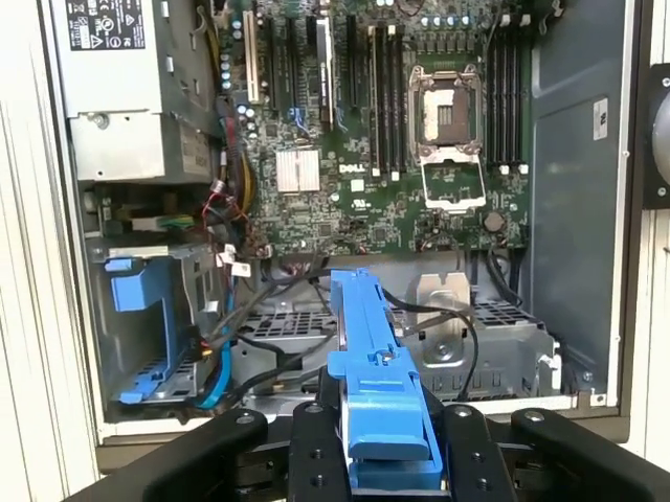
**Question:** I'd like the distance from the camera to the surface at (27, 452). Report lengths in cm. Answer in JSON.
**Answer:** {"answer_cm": 49.9}

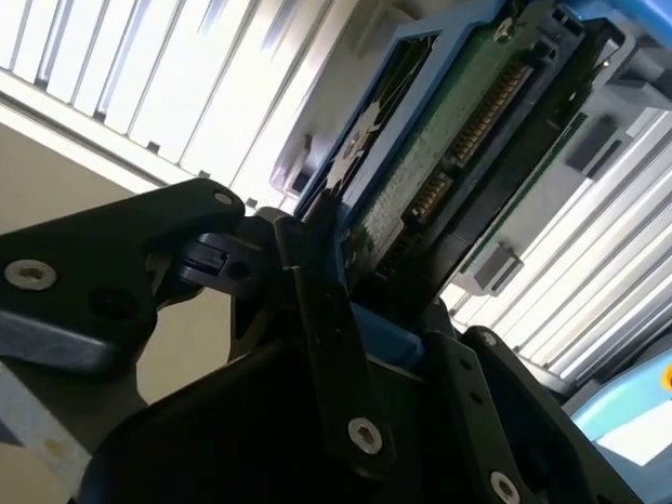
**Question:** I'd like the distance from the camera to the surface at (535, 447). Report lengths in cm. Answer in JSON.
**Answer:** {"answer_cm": 9.5}

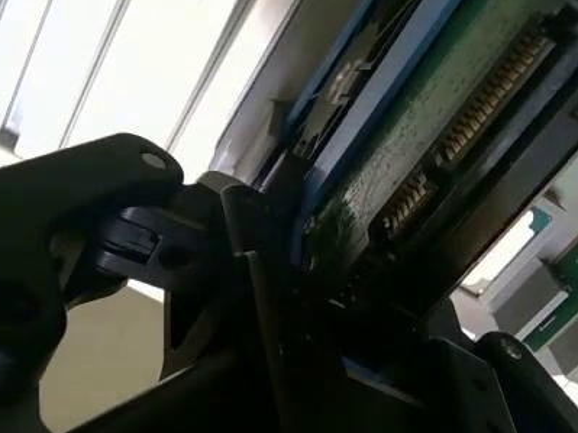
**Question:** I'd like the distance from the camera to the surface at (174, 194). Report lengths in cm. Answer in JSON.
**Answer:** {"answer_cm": 11.3}

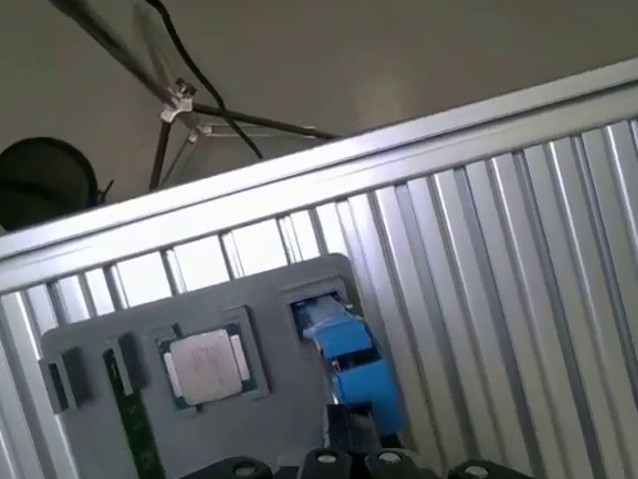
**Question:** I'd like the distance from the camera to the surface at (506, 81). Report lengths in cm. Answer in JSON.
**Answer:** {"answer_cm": 116.6}

